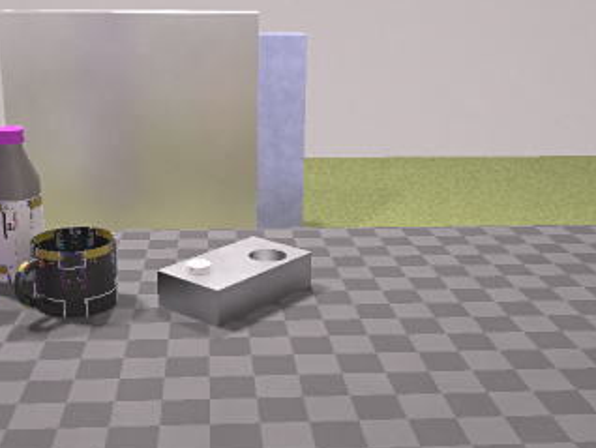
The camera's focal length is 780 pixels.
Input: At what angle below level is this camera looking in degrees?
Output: ~17 deg
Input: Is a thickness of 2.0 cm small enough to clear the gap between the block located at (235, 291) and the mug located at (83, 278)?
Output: yes
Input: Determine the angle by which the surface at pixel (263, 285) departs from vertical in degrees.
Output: ~0 deg
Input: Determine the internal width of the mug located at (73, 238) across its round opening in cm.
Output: ~7.7 cm
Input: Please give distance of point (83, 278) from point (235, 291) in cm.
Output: ~13.9 cm
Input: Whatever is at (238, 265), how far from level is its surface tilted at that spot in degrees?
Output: ~1 deg
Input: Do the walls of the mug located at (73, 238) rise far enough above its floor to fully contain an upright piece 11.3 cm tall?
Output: no
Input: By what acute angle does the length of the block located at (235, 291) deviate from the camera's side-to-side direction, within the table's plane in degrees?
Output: ~53 deg
